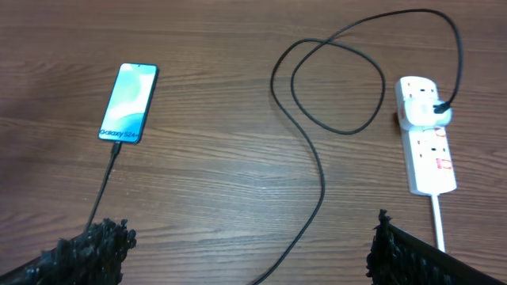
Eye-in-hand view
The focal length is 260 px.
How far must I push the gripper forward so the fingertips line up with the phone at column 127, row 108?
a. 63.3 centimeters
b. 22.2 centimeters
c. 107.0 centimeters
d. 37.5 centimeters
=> d.
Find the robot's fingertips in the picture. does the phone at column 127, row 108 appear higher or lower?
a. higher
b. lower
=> a.
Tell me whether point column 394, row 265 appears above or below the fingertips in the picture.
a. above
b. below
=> b.
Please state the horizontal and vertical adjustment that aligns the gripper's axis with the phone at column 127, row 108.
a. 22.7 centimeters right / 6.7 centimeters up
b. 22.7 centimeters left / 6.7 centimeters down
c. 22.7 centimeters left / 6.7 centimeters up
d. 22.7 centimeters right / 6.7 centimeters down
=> b.
